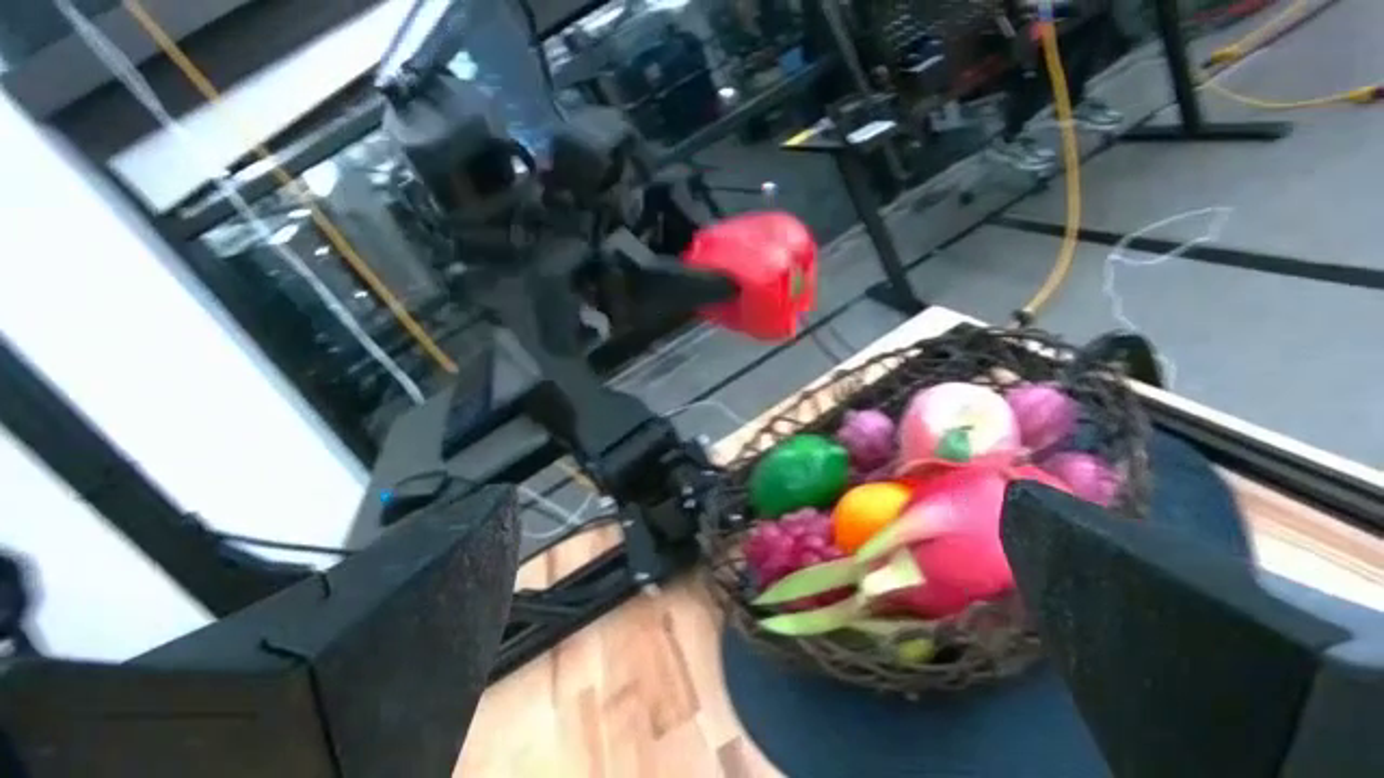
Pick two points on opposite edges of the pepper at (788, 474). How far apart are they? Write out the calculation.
Real size ≈ 7.9 cm
Opposite edges: (748, 482), (848, 464)
Apparent size = √((848 − 748)² + (482 − 464)²) = 102 px
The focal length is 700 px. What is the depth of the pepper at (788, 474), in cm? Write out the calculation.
Distance from the camera = focal length × real size ÷ apparent size = 700 × 7.9 ÷ 102 = 54.2 cm
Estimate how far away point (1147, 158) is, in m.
2.875
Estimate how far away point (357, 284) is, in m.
3.527
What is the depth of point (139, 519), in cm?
56.4
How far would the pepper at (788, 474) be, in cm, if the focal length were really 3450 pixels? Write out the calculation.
Distance from the camera = focal length × real size ÷ apparent size = 3450 × 7.9 ÷ 102 = 267.2 cm
